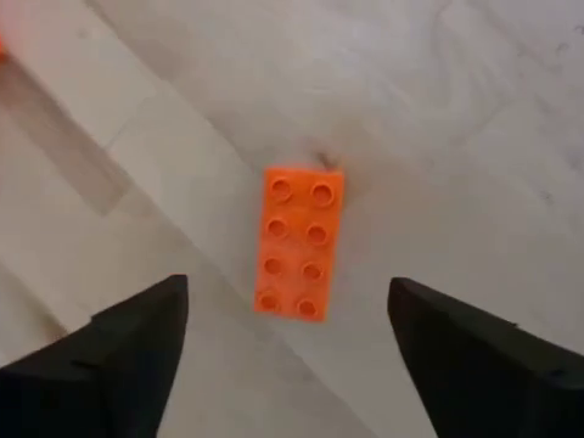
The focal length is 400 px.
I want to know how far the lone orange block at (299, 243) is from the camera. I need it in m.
0.153 meters

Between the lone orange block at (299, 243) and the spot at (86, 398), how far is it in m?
0.109 meters

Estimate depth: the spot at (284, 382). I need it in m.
0.183 meters

